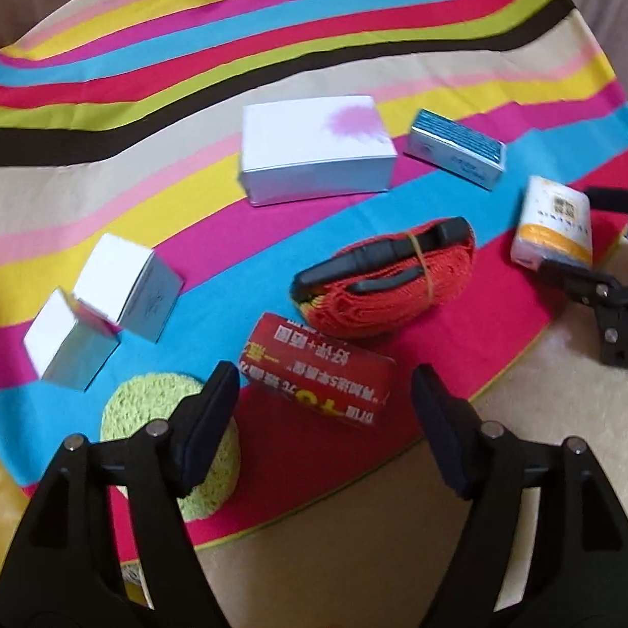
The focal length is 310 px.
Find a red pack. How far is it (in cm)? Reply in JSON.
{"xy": [345, 381], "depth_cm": 10.9}
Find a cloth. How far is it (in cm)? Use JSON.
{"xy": [102, 125], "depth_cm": 21.9}
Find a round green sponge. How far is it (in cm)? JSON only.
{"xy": [147, 397], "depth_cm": 12.9}
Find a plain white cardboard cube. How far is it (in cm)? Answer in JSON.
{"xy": [122, 283], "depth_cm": 12.4}
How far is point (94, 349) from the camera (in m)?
0.14
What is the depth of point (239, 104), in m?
0.24
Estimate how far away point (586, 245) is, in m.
0.14
